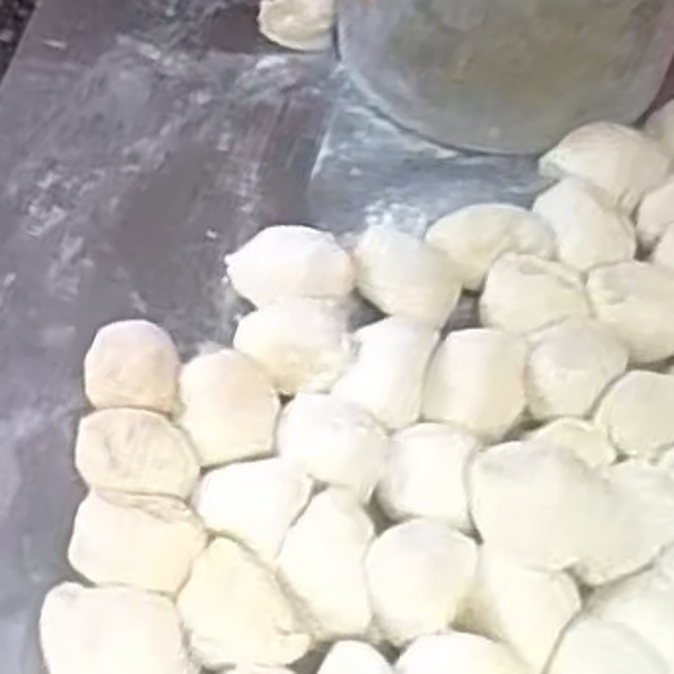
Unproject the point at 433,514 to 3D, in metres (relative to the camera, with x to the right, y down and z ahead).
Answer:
(0.040, 0.074, 0.494)

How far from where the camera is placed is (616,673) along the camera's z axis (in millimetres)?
447

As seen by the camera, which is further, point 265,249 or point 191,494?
point 265,249

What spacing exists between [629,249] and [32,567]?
1.071ft

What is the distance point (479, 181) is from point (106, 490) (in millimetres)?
271

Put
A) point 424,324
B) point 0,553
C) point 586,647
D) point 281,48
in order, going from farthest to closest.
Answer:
point 281,48, point 424,324, point 0,553, point 586,647

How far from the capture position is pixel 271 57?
69.9cm

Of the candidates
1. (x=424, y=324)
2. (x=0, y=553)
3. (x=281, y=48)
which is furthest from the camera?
(x=281, y=48)

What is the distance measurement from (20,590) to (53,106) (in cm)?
29.9

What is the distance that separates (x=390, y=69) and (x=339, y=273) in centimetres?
14.1

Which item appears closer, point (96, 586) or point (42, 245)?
point (96, 586)

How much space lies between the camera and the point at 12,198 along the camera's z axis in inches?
24.86

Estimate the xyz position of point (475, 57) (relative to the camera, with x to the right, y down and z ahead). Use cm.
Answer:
(7.0, -14.2, 59.0)

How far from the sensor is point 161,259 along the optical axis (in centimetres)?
60.7

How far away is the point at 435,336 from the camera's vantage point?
554 mm

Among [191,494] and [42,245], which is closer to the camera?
[191,494]

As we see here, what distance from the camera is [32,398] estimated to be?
550 mm

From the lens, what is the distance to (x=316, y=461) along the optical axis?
0.499m

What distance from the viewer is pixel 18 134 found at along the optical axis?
657 millimetres

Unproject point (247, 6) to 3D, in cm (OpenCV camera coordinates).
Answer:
(-5.7, -21.0, 72.8)

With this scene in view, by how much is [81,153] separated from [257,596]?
0.298 metres

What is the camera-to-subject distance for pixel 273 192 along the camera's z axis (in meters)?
0.637

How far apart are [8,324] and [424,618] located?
0.851ft
